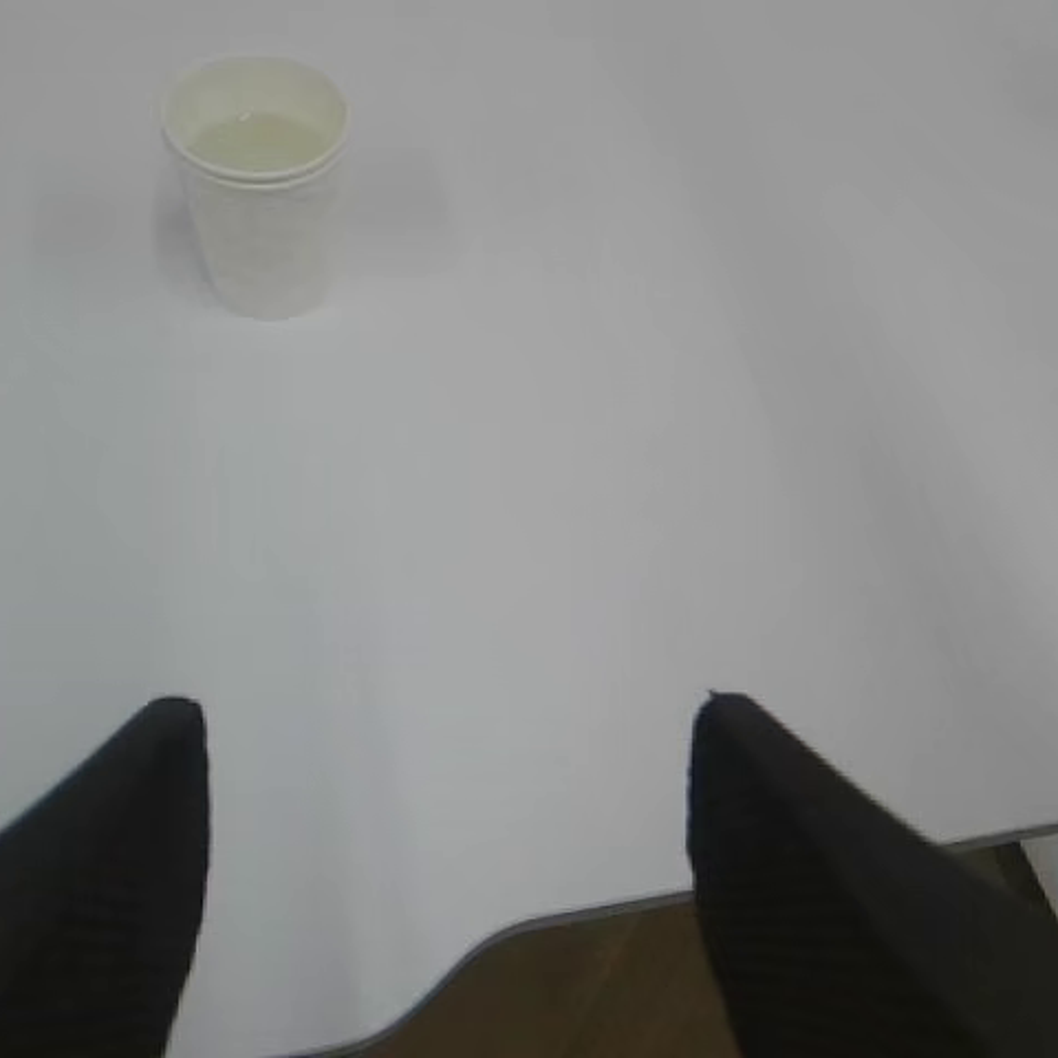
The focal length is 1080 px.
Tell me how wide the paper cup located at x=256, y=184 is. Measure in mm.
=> 57 millimeters.
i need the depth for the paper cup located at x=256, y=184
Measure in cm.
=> 39.3 centimeters.
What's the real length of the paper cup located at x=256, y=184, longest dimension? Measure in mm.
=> 100 millimeters.
